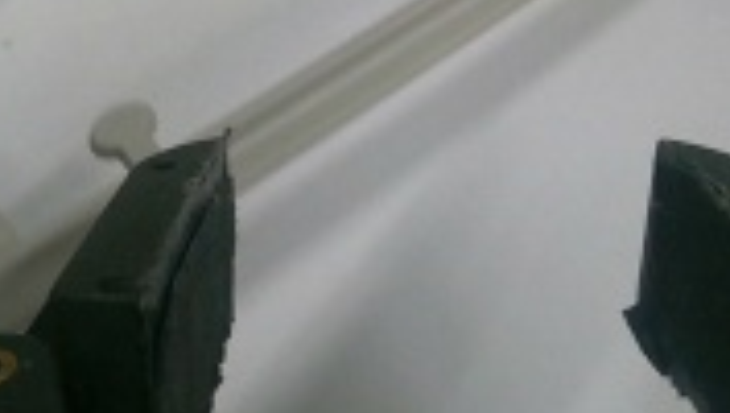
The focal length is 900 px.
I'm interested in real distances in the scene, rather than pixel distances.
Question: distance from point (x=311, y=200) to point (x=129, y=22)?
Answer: 0.048 m

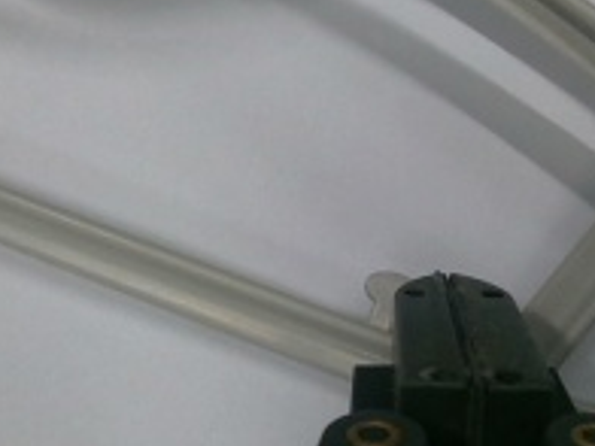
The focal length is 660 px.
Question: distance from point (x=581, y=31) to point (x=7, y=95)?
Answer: 0.125 m

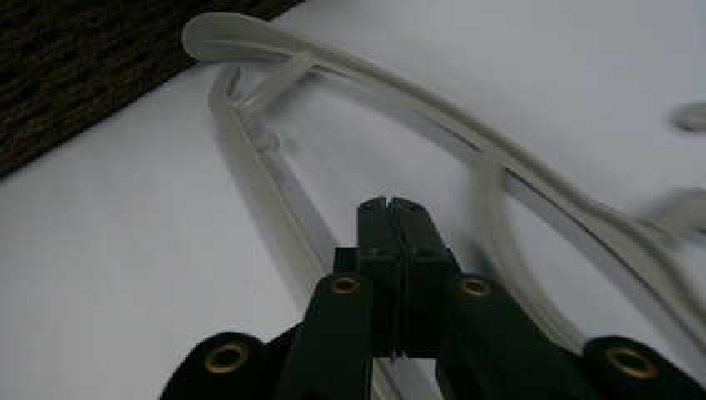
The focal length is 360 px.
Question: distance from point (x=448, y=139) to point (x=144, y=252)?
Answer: 0.145 m

